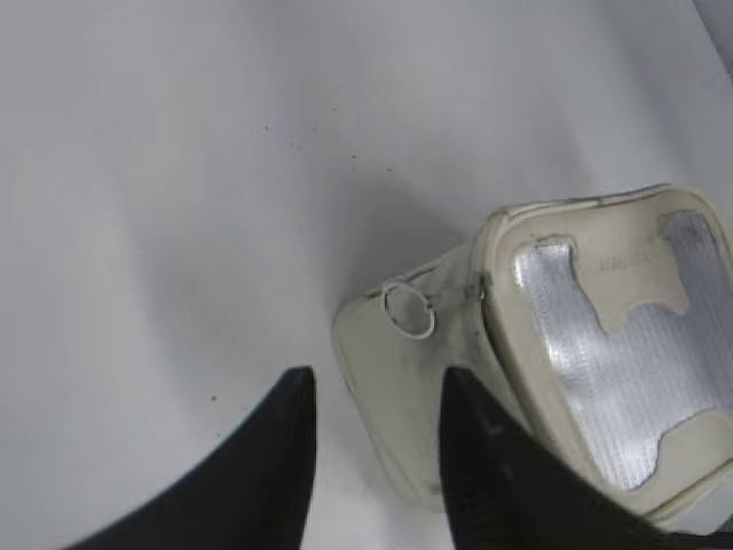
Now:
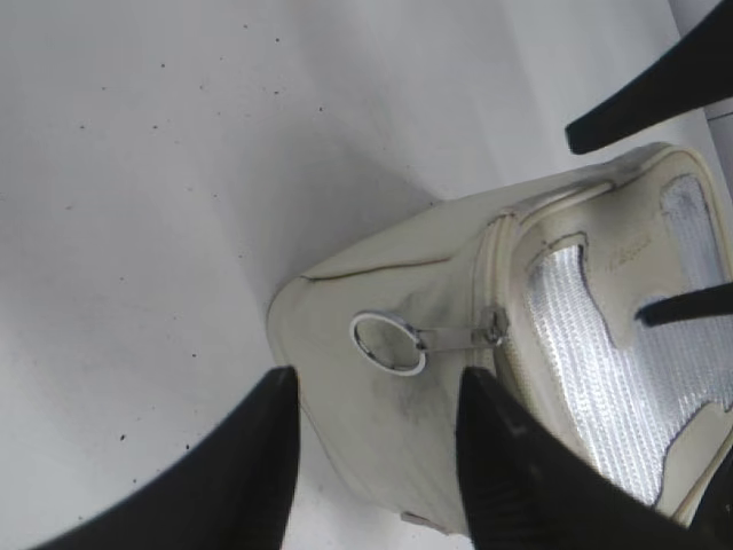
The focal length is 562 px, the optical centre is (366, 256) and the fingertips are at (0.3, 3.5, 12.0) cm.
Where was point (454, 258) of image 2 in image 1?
[461, 246]
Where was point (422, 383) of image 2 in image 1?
[434, 343]
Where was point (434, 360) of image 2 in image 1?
[441, 320]
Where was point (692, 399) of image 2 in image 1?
[693, 399]
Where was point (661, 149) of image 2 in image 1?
[659, 186]
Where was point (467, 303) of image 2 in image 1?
[465, 271]
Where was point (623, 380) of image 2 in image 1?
[612, 363]
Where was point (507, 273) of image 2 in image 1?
[495, 248]
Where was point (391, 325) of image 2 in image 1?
[410, 294]
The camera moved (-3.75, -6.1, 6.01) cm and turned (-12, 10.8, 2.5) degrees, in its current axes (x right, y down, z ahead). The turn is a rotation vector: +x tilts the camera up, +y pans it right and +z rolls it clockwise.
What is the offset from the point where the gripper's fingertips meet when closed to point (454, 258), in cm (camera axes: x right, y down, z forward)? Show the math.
Same point in image 1: (461, 246)
Lens distortion: small
Without the rotation = (461, 246) rotated by (12, -10.8, -2.5) degrees = (352, 125)
Shift in y = 125 - 258 = -133 px
Pixels from centre = 125 - 256 = -131 px
Depth = (focal length * move down - pixels from centre * move ahead) / shift = (562 * (-6.1) - (-131) * 6.01) / (-133) = (-3428.2 - (-787.31)) / (-133) = -2640.89 / (-133) = 19.9 cm
Right of the camera = (x - centre x) * depth / focal length = (454 - 366) * 19.9 / 562 = 3.1 cm
Down from the camera = (y - centre y) * depth / focal length = (258 - 256) * 19.9 / 562 = 0.1 cm
From the fingertips = (right, down, depth) - fingertips = (3.1, 0.1, 19.9) - (0.3, 3.5, 12.0) = (2.8, -3.4, 7.9) cm
Is that point where the fingertips would close? no
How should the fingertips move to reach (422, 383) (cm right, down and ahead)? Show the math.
Same point in image 1: (434, 343)
Lens distortion: small
Without the rotation = (434, 343) rotated by (12, -10.8, -2.5) degrees = (328, 223)
Shift in y = 223 - 383 = -160 px
Pixels from centre = 223 - 256 = -33 px
Depth = (focal length * move down - pixels from centre * move ahead) / shift = (562 * (-6.1) - (-33) * 6.01) / (-160) = (-3428.2 - (-198.33)) / (-160) = -3229.87 / (-160) = 20.2 cm
Right of the camera = (x - centre x) * depth / focal length = (422 - 366) * 20.2 / 562 = 2.0 cm
Down from the camera = (y - centre y) * depth / focal length = (383 - 256) * 20.2 / 562 = 4.6 cm
From the fingertips = (right, down, depth) - fingertips = (2.0, 4.6, 20.2) - (0.3, 3.5, 12.0) = (1.7, 1.1, 8.2) cm
Is that point where the fingertips would close? no
